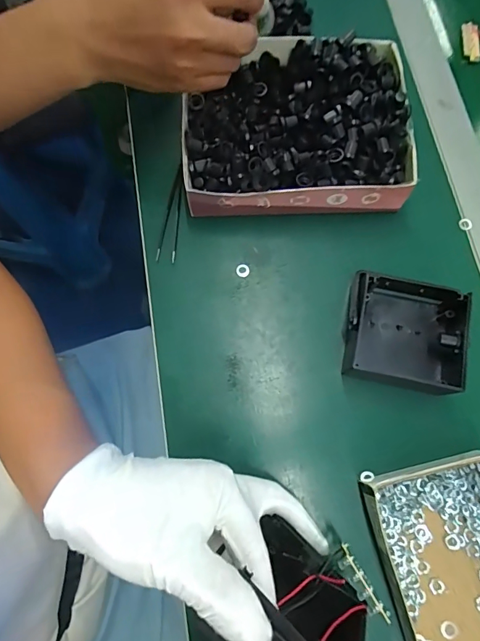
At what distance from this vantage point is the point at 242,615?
0.20 metres

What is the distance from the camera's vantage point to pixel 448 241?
1.243 ft

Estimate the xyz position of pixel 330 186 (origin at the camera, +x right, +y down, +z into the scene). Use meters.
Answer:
(0.077, -0.114, 0.344)

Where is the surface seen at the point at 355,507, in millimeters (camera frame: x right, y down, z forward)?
(92, 149, 324)

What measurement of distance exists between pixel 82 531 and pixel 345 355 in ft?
0.77

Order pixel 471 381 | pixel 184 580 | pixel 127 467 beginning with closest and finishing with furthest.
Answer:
pixel 184 580, pixel 127 467, pixel 471 381

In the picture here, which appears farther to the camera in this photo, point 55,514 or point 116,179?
point 116,179

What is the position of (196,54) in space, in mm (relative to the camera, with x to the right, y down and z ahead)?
(-30, -186, 283)

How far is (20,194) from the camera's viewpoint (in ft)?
2.65

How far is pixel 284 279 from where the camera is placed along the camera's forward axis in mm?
367

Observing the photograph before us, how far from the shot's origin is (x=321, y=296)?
0.36 m

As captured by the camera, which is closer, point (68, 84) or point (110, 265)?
point (68, 84)

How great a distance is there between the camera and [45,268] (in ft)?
3.47

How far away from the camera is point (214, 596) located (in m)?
0.19

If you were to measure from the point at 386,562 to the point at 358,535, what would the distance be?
0.03m

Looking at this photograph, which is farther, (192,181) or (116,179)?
(116,179)

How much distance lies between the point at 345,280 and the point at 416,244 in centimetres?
8.1

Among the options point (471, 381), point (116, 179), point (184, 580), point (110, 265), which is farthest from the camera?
point (110, 265)

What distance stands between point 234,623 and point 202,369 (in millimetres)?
186

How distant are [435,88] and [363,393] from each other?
319mm

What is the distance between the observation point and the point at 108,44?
28.8 cm

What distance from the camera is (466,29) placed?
0.43m

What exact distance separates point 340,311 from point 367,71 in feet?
0.71
